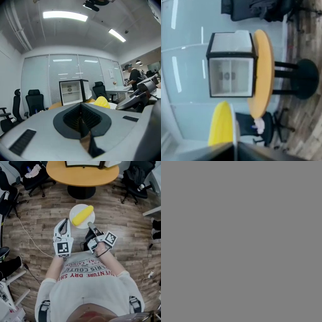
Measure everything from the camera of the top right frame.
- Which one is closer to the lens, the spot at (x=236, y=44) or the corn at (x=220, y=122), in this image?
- The corn at (x=220, y=122), it seems.
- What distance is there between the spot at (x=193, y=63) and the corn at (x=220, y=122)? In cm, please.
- About 153.6cm apart.
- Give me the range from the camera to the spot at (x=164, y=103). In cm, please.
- The depth is 144.9cm.
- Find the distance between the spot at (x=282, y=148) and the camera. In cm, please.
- About 124.4cm from the camera.
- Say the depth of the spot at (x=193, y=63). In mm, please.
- Roughly 1398mm from the viewpoint.
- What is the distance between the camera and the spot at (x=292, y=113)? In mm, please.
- I'd say 1227mm.
